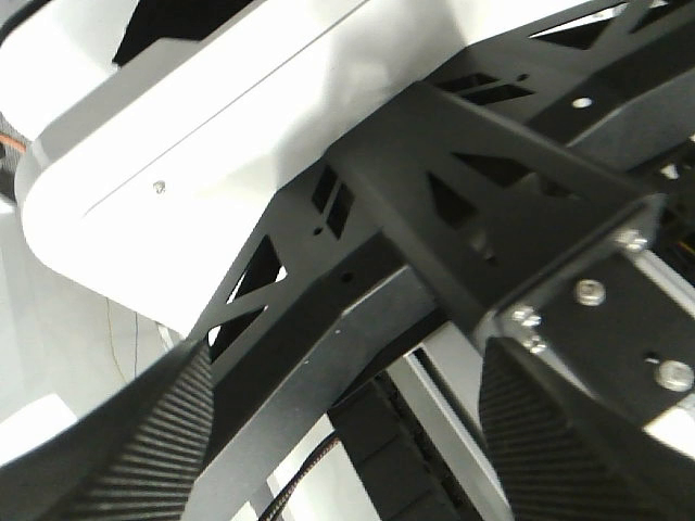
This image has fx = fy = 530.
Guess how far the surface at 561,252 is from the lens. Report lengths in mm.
201 millimeters
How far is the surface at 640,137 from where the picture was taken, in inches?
11.3 inches
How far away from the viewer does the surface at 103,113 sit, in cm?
32.8 centimeters
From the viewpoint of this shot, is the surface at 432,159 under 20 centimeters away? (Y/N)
N
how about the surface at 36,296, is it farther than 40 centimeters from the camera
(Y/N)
Y
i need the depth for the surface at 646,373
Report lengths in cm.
19.1 centimeters
